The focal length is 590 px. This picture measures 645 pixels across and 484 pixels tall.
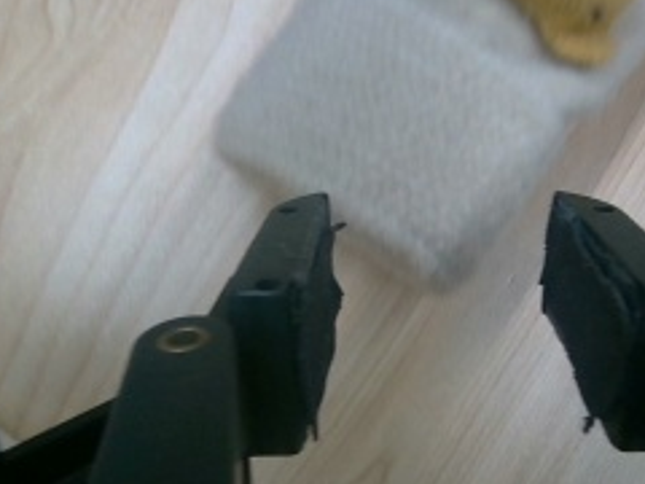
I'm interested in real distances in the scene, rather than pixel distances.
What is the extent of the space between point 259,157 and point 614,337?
10.3 centimetres

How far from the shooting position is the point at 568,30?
13.4 cm

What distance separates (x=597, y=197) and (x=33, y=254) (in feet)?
0.528

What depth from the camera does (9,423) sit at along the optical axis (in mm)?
166

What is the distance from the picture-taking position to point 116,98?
0.597 feet

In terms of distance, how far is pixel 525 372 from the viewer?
0.154 m

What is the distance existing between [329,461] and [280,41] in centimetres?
11.4

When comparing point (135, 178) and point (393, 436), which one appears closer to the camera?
point (393, 436)

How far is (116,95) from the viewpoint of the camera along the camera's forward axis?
0.182 meters

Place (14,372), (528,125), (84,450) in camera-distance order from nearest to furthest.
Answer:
1. (84,450)
2. (528,125)
3. (14,372)

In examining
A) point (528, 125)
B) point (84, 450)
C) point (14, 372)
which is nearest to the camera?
point (84, 450)

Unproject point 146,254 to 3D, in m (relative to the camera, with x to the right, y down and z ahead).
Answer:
(-0.048, 0.003, 0.171)

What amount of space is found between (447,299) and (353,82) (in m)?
0.064

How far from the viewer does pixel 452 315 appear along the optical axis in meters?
0.159

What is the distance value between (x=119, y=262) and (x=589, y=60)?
137mm

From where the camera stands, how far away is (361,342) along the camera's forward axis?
160 millimetres

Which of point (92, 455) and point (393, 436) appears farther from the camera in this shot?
point (393, 436)

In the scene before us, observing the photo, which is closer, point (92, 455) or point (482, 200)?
point (92, 455)

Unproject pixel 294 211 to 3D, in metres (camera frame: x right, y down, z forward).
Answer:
(-0.005, -0.006, 0.107)

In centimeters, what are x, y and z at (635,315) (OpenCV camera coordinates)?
(4.2, 1.0, 7.3)

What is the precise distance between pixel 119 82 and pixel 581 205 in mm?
141

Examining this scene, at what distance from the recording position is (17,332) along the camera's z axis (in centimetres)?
17.1

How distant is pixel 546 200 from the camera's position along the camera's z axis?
0.533 feet
